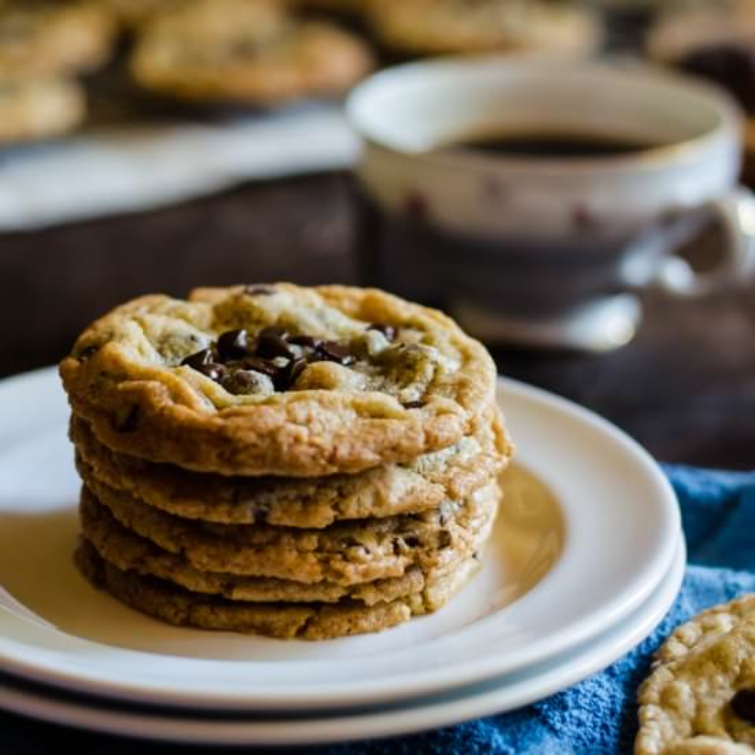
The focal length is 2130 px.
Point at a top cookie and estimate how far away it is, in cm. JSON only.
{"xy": [279, 378], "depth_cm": 41.9}
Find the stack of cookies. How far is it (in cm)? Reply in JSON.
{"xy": [283, 456], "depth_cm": 39.0}
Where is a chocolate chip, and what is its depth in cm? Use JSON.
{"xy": [242, 382], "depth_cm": 41.2}
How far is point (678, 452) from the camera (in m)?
0.56
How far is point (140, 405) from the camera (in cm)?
40.2
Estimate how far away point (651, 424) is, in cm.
58.1
